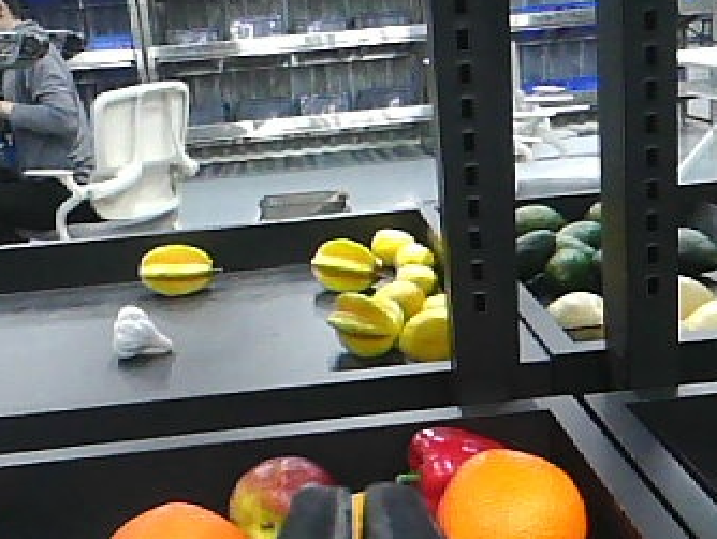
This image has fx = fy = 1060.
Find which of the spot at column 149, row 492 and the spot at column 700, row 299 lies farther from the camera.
the spot at column 700, row 299

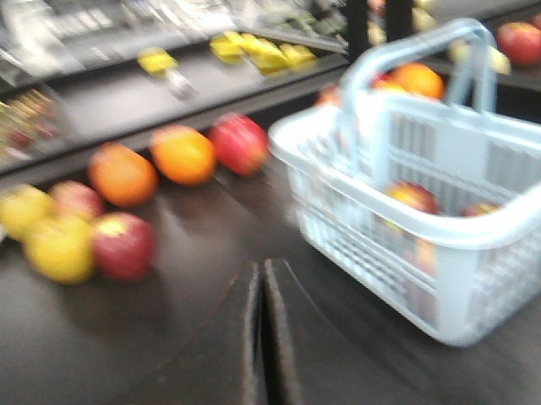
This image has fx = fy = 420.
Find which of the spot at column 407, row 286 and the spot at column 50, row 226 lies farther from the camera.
the spot at column 50, row 226

